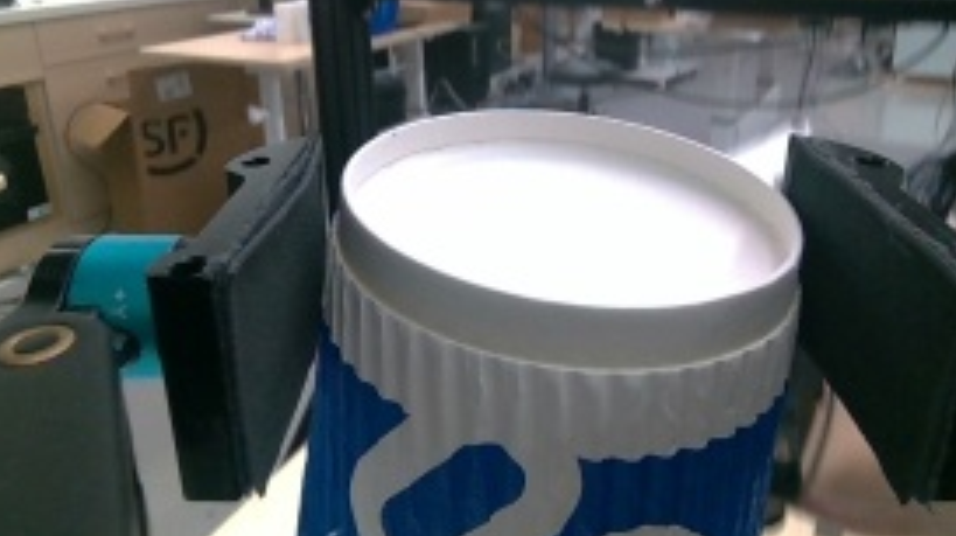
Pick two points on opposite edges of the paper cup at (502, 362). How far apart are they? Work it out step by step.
Actual size ≈ 5.1 cm
Endpoints: (325, 345), (778, 390)
Size in the image = √((778 − 325)² + (390 − 345)²) = 455 px
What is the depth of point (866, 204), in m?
0.085
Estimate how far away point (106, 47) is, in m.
2.669
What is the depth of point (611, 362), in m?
0.073
